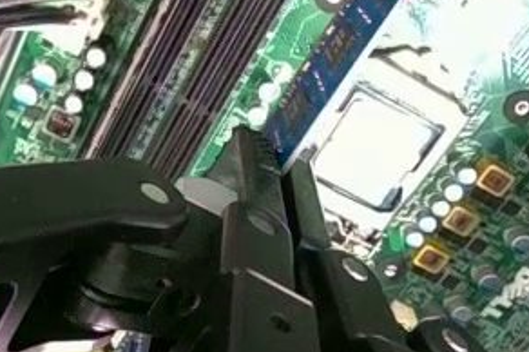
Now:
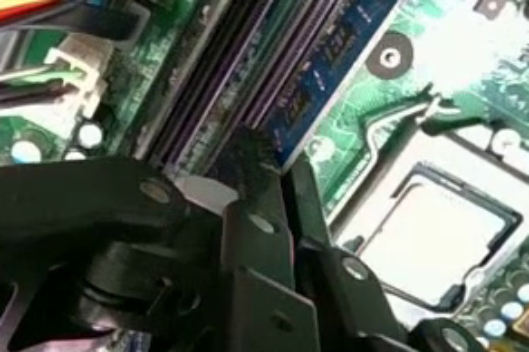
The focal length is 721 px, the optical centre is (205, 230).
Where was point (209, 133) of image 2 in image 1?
[190, 59]
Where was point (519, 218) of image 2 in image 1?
[442, 129]
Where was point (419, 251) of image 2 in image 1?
[362, 155]
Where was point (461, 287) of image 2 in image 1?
[398, 190]
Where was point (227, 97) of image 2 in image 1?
[205, 28]
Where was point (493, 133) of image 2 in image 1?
[418, 57]
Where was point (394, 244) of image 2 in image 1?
[341, 149]
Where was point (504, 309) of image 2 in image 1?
[434, 207]
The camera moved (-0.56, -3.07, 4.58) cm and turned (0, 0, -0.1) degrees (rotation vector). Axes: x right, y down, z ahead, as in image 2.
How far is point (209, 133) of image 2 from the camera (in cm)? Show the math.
In image 1: (190, 59)
Lens distortion: small
With the camera's turn undone = (190, 59) rotated by (0, 0, 0.1) degrees = (190, 59)
Parallax in y = 59 - 133 = -74 px
Pixels from centre = 59 - 230 = -171 px
Depth = (focal length * move down - pixels from centre * move ahead) / parallax = (721 * (-3.07) - (-171) * 4.58) / (-74) = (-2213.47 - (-783.18)) / (-74) = -1430.29 / (-74) = 19.3 cm
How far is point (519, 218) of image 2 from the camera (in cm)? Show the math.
In image 1: (442, 129)
Lens distortion: small
With the camera's turn undone = (442, 129) rotated by (0, 0, 0.1) degrees = (442, 129)
Parallax in y = 129 - 218 = -89 px
Pixels from centre = 129 - 230 = -101 px
Depth = (focal length * move down - pixels from centre * move ahead) / parallax = (721 * (-3.07) - (-101) * 4.58) / (-89) = (-2213.47 - (-462.58)) / (-89) = -1750.89 / (-89) = 19.7 cm
